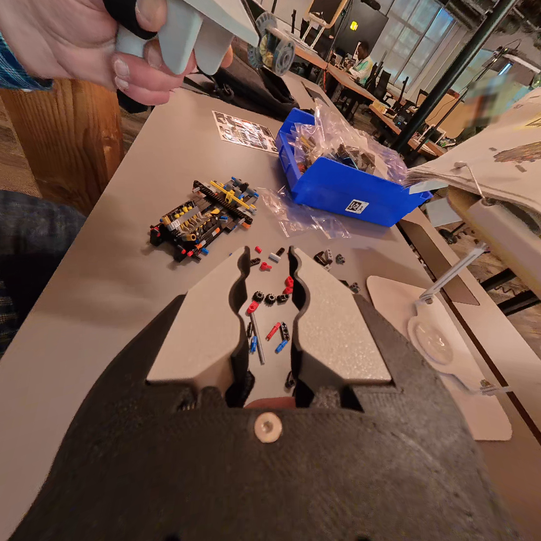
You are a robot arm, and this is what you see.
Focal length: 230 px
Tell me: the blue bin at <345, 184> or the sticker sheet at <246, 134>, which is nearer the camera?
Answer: the blue bin
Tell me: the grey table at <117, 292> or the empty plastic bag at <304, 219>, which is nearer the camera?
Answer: the grey table
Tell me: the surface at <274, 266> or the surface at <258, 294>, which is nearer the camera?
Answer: the surface at <258, 294>
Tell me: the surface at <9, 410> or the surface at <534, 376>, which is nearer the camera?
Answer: the surface at <9, 410>
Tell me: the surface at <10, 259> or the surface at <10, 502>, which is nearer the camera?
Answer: the surface at <10, 502>
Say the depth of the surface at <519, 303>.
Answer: about 149.8 cm
